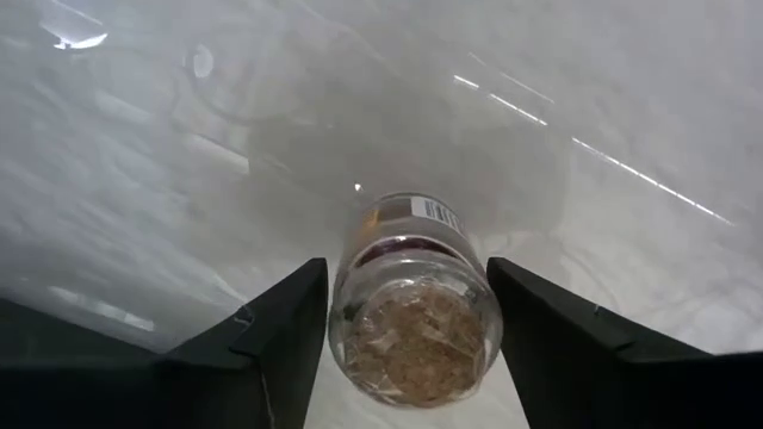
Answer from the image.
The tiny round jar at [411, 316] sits 8 centimeters from the camera.
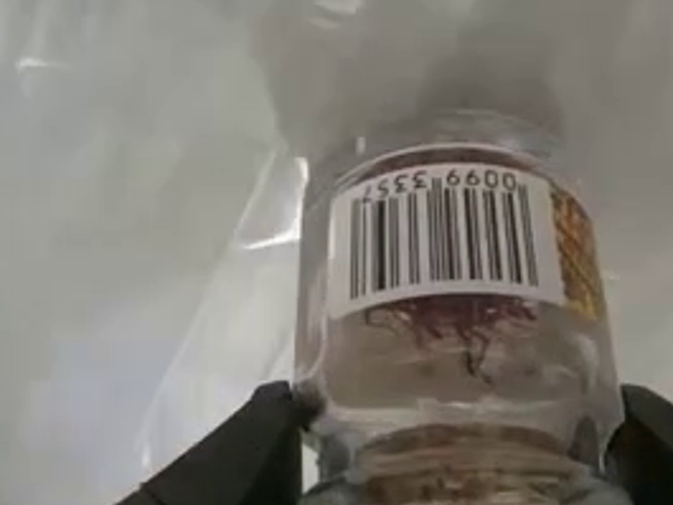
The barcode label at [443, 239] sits 10 centimeters from the camera.
